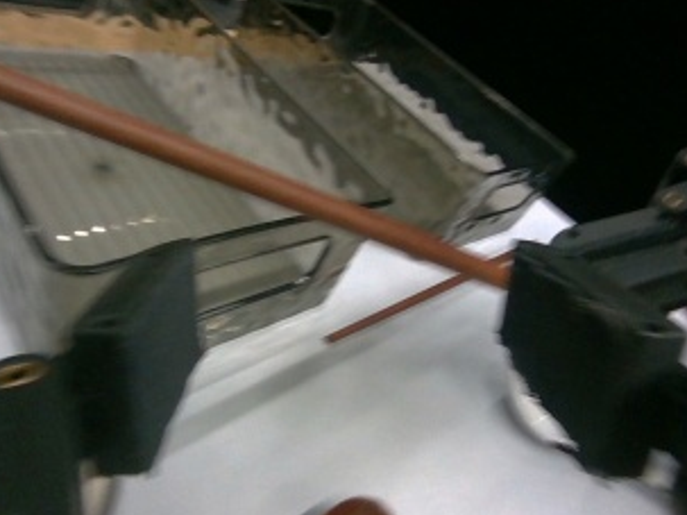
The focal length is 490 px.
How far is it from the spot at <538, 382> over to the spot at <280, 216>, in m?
~0.22 meters
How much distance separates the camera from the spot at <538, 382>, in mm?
~88 millimeters
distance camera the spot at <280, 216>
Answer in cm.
~29 centimeters
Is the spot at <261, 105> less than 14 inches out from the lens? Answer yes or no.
Yes
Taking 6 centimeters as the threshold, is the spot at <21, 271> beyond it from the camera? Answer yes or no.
Yes
